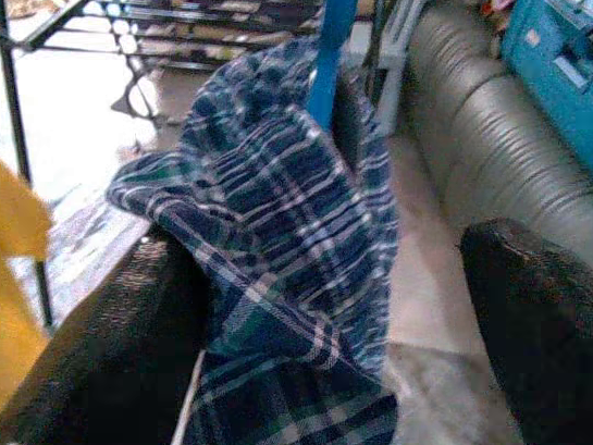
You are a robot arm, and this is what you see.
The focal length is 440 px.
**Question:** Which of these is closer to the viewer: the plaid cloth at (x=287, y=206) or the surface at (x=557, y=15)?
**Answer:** the plaid cloth at (x=287, y=206)

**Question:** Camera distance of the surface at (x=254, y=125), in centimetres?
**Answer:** 11.9 centimetres

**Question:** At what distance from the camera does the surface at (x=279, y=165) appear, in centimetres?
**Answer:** 11.0 centimetres

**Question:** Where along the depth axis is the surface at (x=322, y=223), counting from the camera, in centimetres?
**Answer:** 11.8 centimetres

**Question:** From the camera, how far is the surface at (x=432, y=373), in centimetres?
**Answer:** 86.4 centimetres

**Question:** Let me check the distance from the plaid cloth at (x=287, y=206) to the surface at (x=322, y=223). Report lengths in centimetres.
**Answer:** 1.3 centimetres

